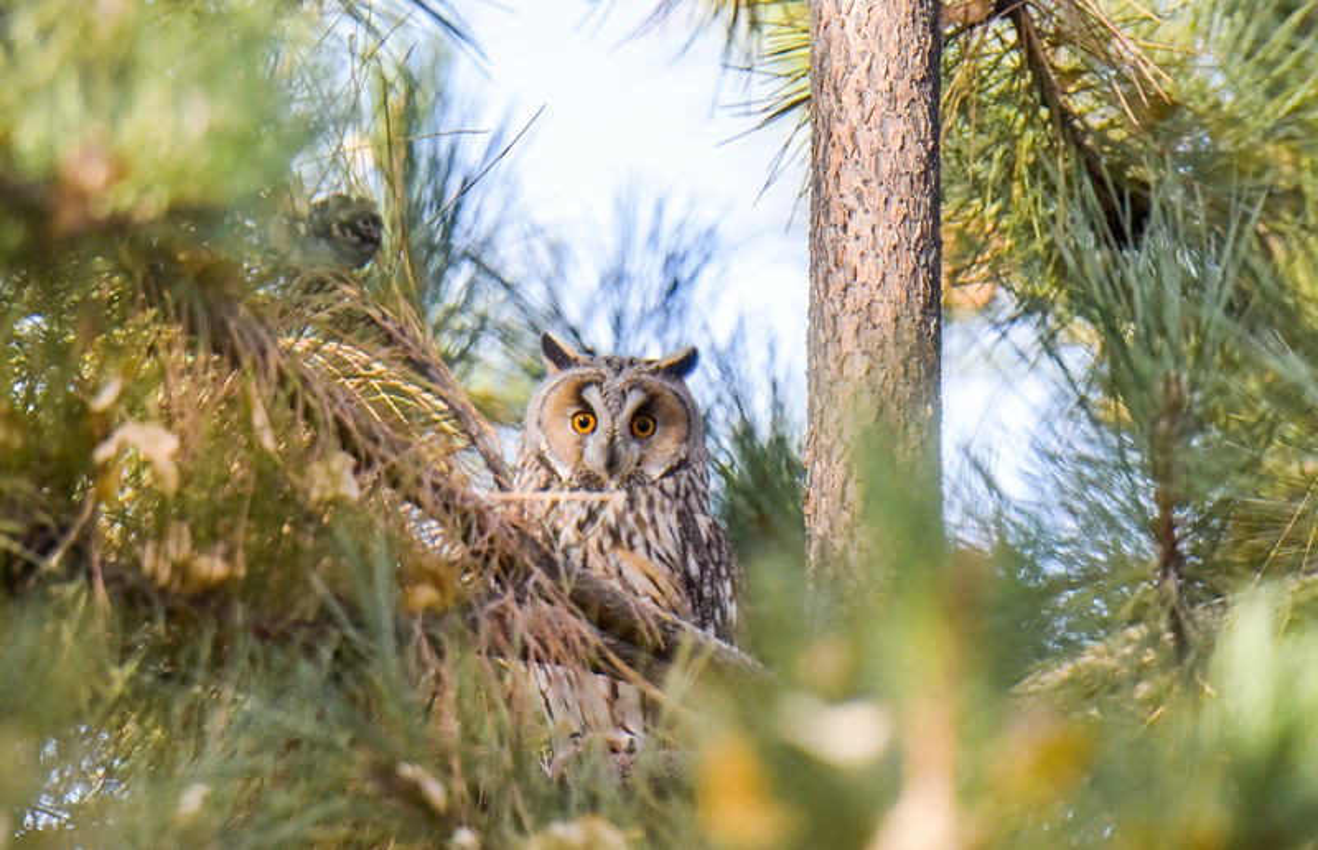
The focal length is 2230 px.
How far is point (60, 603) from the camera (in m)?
0.812
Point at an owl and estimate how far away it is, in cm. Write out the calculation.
Pixel: (625, 509)
Endpoints: (612, 358), (638, 737)
Apparent size = sqrt((638 - 612)^2 + (737 - 358)^2) = 380 px
True size ≈ 24.0 cm
Depth = focal length * true size / apparent size = 2230 * 24.0 / 380 = 140.8 cm
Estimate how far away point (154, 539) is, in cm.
84.2
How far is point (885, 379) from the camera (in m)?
1.024
